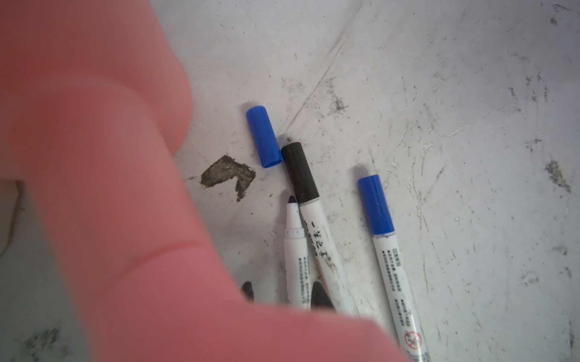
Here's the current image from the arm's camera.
Input: Would a person facing the camera see the blue-capped pen seen at column 389, row 269 to the left of the uncapped pen seen at column 296, row 250?
Output: Yes
Input: A person faces the camera. To push the uncapped pen seen at column 296, row 250 toward the blue-capped pen seen at column 389, row 269, which way should they slide it, their right or left?
Output: Left
